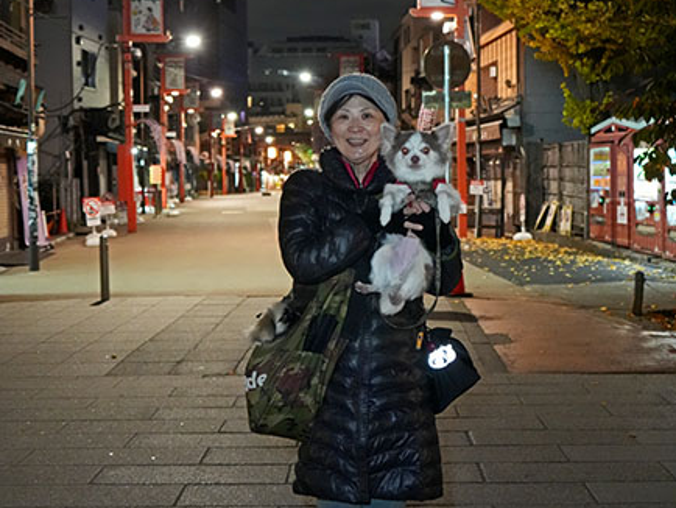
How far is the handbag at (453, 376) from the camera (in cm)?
259.2
